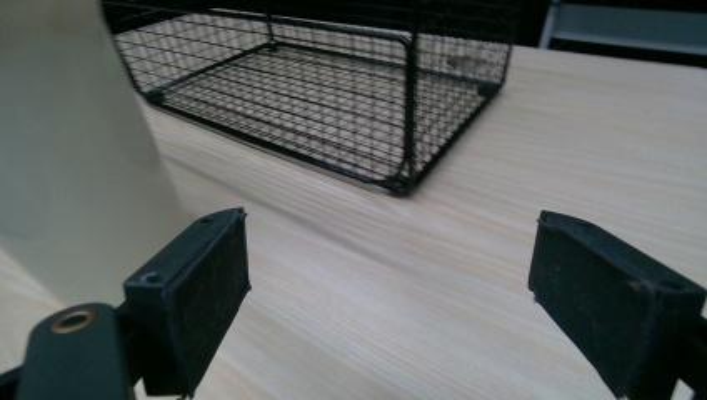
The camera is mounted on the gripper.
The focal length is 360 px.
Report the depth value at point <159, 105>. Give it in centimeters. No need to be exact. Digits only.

37

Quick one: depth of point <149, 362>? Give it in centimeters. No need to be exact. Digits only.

6

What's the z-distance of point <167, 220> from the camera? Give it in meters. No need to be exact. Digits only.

0.20

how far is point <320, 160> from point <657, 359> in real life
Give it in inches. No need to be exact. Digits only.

9

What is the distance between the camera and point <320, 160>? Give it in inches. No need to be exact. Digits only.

11

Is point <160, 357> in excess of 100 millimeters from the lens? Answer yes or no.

no

